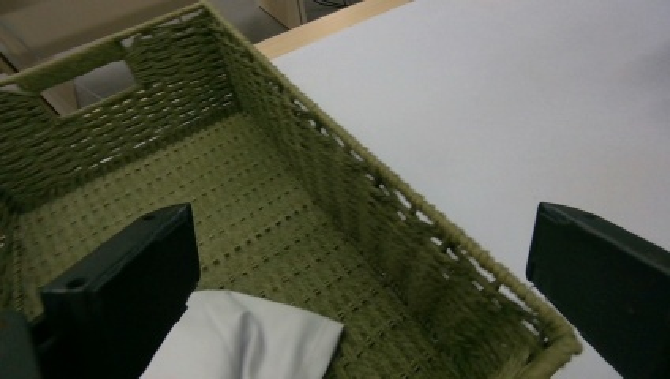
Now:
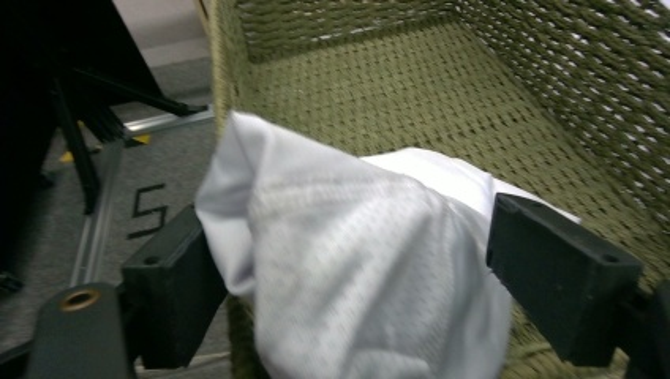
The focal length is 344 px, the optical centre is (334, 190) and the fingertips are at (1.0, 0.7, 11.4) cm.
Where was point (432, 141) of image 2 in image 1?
[209, 266]
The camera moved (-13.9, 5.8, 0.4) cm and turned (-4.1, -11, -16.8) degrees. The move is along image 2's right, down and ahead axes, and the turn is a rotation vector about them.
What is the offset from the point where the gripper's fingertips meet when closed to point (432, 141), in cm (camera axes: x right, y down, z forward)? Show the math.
Match in image 1: (209, 266)
Lens distortion: small
Without the rotation = (209, 266) rotated by (4.1, 11, 16.8) degrees = (268, 210)
Parallax in x = 268 - 432 = -164 px
Pixels from centre = 268 - 334 = -66 px
Depth = (focal length * move right - pixels from centre * move ahead) / parallax = (344 * (-13.9) - (-66) * 0.4) / (-164) = (-4781.6 - (-26.4)) / (-164) = -4755.2 / (-164) = 29.0 cm
Right of the camera = (x - centre x) * depth / focal length = (432 - 334) * 29.0 / 344 = 8.3 cm
Down from the camera = (y - centre y) * depth / focal length = (141 - 190) * 29.0 / 344 = -4.1 cm
From the fingertips = (right, down, depth) - fingertips = (8.3, -4.1, 29.0) - (1.0, 0.7, 11.4) = (7.3, -4.8, 17.6) cm
Between the fingers? no
